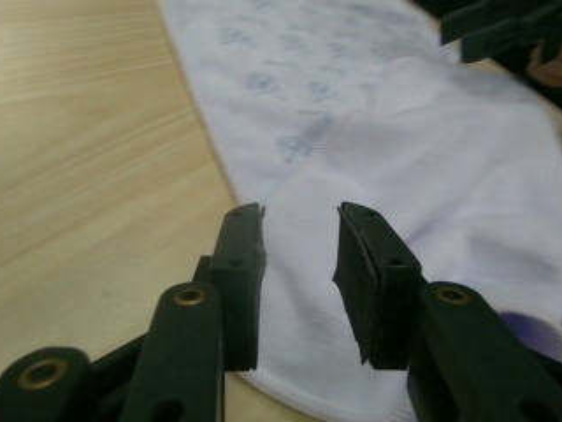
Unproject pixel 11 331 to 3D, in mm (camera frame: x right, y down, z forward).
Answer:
(-88, 39, 120)

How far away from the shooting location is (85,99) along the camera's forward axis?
0.190m

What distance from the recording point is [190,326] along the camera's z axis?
6.2 cm

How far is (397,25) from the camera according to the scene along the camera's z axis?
1.445 ft

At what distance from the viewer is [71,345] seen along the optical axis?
0.125 metres

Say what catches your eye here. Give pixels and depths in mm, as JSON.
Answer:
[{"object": "cloth", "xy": [420, 176], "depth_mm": 255}, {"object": "frame alongside bare tabletop", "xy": [23, 132], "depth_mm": 165}]

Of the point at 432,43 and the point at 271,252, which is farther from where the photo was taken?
the point at 432,43

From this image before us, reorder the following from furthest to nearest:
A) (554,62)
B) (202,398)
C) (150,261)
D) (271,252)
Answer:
(554,62), (271,252), (150,261), (202,398)

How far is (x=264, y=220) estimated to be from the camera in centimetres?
19.1

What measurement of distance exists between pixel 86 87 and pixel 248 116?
0.298 feet

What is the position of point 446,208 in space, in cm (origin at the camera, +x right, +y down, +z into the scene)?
(10.3, -0.2, 24.3)

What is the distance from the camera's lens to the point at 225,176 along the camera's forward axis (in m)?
0.198

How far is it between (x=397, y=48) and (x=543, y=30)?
0.426ft

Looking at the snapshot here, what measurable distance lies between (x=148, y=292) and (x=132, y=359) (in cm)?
8.4

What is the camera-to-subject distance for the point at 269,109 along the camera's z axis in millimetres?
246

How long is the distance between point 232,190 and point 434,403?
0.476 ft

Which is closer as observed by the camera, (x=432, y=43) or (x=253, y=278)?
(x=253, y=278)

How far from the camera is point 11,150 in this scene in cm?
15.7
